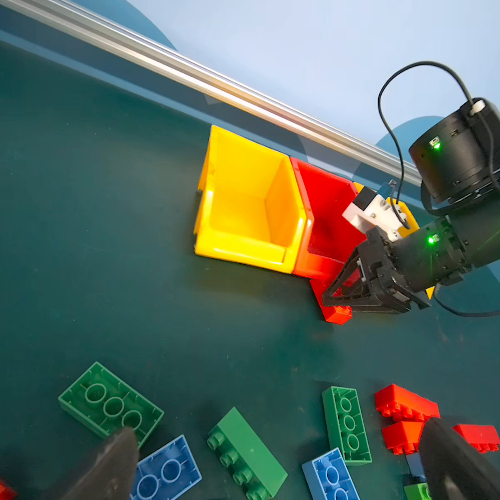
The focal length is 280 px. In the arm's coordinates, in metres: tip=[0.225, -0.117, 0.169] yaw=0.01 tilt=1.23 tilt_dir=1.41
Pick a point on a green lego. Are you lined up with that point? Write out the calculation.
Green lego: at (341, 405)
Going straight down, the gripper lands at: (182, 489)
Error right in the image ≈ 0.149 m
Error up in the image ≈ 0.072 m
Image right, in the arm's axes = (cos(yaw), sin(yaw)) = (cos(0.01), sin(0.01)) = (1.000, 0.010)
Image up, in the arm's axes = (-sin(yaw), cos(yaw)) = (-0.010, 1.000)
Move = error right × image right + error up × image up = 0.149 × (1.000, 0.010) + 0.072 × (-0.010, 1.000) = (0.148, 0.073) m
Goal = tip + move = (0.225, -0.117) + (0.148, 0.073) = (0.373, -0.044) m
Length of the move = √(0.148² + 0.073²) = 0.165 m
Lined up (within 0.02 m)? 0.165 ≥ 0.02, so no
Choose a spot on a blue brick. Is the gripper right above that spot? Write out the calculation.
Blue brick: at (166, 474)
Going straight down, the gripper lands at: (182, 489)
Error right in the image ≈ -0.012 m
Error up in the image ≈ 0.007 m
Image right, in the arm's axes = (cos(yaw), sin(yaw)) = (cos(0.01), sin(0.01)) = (1.000, 0.010)
Image up, in the arm's axes = (-sin(yaw), cos(yaw)) = (-0.010, 1.000)
Move = error right × image right + error up × image up = -0.012 × (1.000, 0.010) + 0.007 × (-0.010, 1.000) = (-0.012, 0.007) m
Goal = tip + move = (0.225, -0.117) + (-0.012, 0.007) = (0.213, -0.110) m
Length of the move = √((-0.012)² + 0.007²) = 0.014 m
Lined up (within 0.02 m)? 0.014 < 0.02, so yes
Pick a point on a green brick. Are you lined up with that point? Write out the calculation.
Green brick: at (100, 400)
Going straight down, the gripper lands at: (182, 489)
Error right in the image ≈ -0.068 m
Error up in the image ≈ 0.048 m
Image right, in the arm's axes = (cos(yaw), sin(yaw)) = (cos(0.01), sin(0.01)) = (1.000, 0.010)
Image up, in the arm's axes = (-sin(yaw), cos(yaw)) = (-0.010, 1.000)
Move = error right × image right + error up × image up = -0.068 × (1.000, 0.010) + 0.048 × (-0.010, 1.000) = (-0.068, 0.047) m
Goal = tip + move = (0.225, -0.117) + (-0.068, 0.047) = (0.157, -0.070) m
Length of the move = √((-0.068)² + 0.047²) = 0.083 m
Lined up (within 0.02 m)? 0.083 ≥ 0.02, so no
